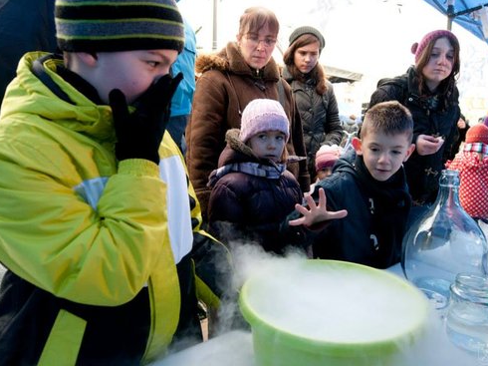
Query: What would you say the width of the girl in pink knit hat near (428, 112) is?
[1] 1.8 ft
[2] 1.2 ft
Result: [2]
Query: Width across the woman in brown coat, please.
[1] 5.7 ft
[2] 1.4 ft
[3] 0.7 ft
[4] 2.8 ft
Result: [2]
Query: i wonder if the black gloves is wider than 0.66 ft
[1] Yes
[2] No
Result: [2]
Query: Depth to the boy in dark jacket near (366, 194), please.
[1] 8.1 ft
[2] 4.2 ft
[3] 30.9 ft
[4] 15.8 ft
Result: [2]
